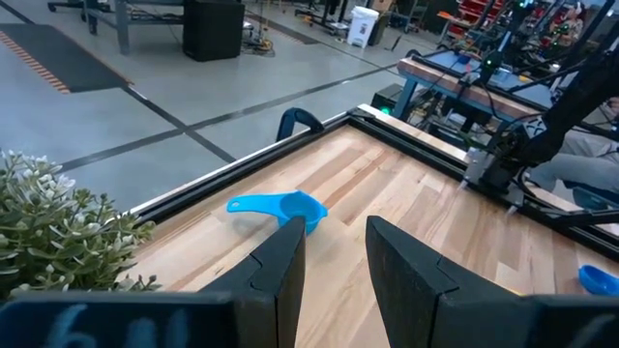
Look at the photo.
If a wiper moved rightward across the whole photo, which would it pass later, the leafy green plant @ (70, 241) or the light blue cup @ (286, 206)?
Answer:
the light blue cup
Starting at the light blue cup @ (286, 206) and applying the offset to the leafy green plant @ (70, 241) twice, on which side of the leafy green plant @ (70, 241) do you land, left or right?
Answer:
left
